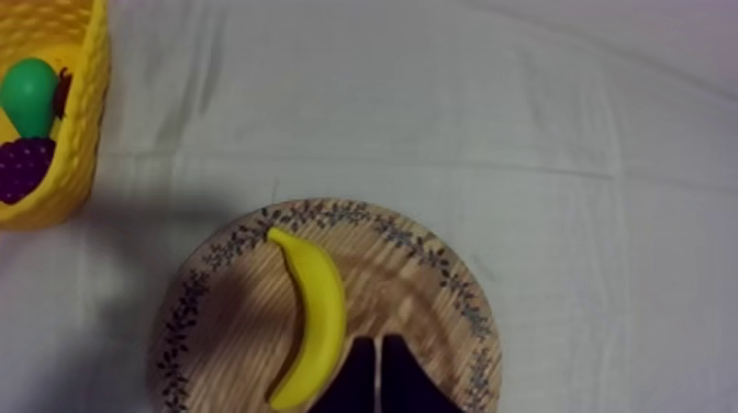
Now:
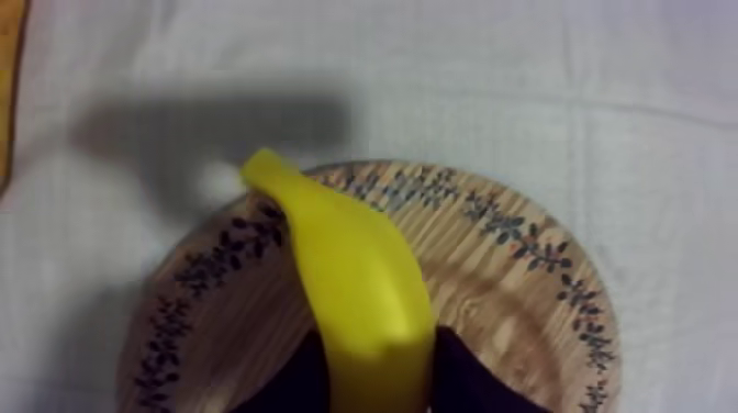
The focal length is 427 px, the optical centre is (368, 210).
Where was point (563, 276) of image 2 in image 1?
[443, 270]
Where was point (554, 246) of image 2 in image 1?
[434, 251]
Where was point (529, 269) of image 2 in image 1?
[418, 265]
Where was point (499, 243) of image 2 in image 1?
[396, 247]
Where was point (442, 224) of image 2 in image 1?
[361, 234]
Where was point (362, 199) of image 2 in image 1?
[313, 218]
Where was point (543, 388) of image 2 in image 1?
[438, 350]
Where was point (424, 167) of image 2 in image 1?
[349, 201]
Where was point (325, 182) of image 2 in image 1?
[292, 208]
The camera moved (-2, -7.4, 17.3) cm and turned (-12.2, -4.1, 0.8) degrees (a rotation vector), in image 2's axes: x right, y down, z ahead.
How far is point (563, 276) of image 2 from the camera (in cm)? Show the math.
Match in image 1: (443, 270)
Lens distortion: too large to triangulate
Depth: about 25.6 cm
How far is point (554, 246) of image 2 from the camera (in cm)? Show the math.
Match in image 1: (434, 251)
Lens distortion: too large to triangulate
Depth: about 25.5 cm
